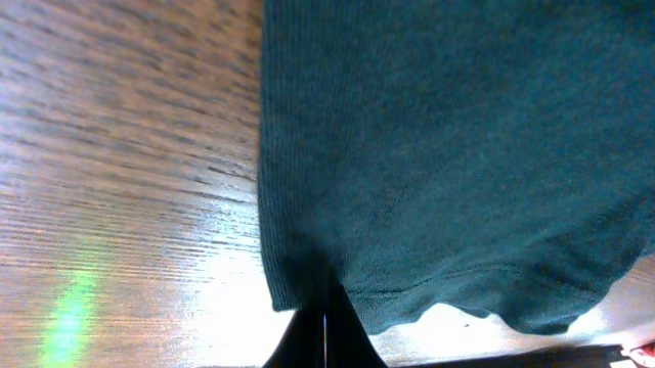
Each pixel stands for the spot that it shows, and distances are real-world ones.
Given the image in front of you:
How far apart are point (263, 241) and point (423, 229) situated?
39 mm

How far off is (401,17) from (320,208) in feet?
0.126

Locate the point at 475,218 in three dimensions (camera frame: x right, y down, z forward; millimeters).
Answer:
(37, 9, 84)

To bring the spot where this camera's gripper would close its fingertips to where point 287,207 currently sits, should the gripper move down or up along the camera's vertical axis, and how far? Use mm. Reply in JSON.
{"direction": "up", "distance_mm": 29}

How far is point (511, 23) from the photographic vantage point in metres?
0.046

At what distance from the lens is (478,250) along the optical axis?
10.0 cm

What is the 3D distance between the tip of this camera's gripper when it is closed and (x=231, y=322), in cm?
3.3

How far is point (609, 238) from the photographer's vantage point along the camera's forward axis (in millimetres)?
120

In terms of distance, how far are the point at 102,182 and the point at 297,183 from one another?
3.1 centimetres

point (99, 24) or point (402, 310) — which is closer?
point (99, 24)

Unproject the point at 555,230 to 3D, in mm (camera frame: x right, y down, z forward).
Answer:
(71, 14, 103)

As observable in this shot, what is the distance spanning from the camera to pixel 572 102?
62 mm

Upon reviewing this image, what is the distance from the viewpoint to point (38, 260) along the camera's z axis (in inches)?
2.43

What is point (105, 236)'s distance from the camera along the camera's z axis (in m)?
0.061

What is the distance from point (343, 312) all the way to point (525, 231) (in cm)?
6.1

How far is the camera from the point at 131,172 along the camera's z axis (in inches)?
1.98

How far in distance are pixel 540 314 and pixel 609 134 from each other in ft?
0.356

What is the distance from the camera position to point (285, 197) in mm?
63

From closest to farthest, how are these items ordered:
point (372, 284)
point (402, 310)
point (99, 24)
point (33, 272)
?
point (99, 24) → point (33, 272) → point (372, 284) → point (402, 310)

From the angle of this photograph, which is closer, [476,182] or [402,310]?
[476,182]

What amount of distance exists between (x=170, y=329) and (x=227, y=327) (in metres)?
0.017

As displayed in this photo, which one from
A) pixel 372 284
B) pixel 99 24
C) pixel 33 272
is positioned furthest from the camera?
pixel 372 284

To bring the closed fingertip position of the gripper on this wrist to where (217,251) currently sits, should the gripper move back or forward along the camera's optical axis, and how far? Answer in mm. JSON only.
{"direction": "back", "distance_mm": 23}

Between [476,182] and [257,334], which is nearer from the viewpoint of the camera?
[476,182]

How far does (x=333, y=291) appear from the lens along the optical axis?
0.285ft

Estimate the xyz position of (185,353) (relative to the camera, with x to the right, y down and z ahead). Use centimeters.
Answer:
(-5.1, 6.1, 11.8)

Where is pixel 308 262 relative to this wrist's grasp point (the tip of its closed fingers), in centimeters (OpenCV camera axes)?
(-0.4, -1.5, -1.3)
